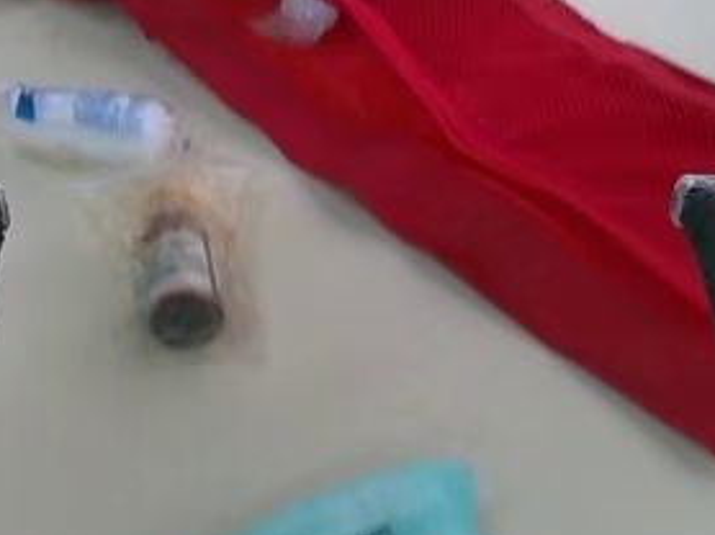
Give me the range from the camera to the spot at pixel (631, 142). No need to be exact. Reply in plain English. It's 43 cm away.
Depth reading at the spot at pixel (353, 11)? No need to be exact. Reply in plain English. Its depth is about 45 cm.
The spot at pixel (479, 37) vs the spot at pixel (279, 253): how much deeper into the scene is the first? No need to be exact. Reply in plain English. It's 9 cm farther away.
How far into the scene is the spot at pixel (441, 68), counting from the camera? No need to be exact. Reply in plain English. I'd say 45 cm.
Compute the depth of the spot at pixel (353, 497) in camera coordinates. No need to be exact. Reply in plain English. The camera is 29 cm from the spot at pixel (353, 497).
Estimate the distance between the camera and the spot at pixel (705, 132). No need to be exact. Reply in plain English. Maybe 43 cm.
